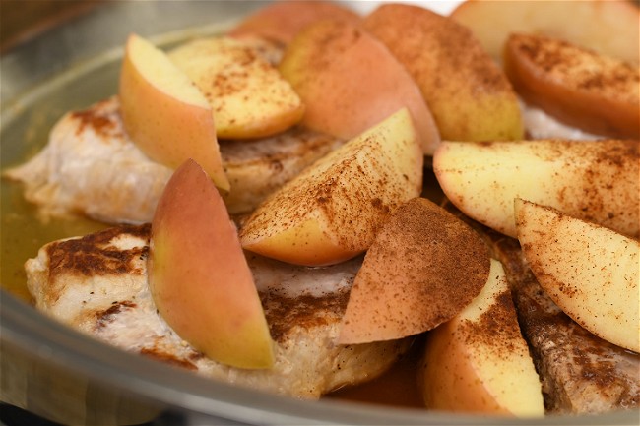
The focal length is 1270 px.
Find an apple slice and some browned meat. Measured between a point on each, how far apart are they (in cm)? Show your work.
Apple slice: at (205, 274), depth: about 37.3 cm
Browned meat: at (135, 323), depth: about 39.6 cm
Offset in the image plane: about 2.9 cm
Depth offset = 39.6 - 37.3 = 2.3 cm
Straight-line distance = sqrt(offset in the image plane^2 + depth offset^2) = sqrt(2.9^2 + 2.3^2) = 3.7 cm
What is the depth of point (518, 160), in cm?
43.9
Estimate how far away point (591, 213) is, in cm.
43.9
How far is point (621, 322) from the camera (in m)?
0.39
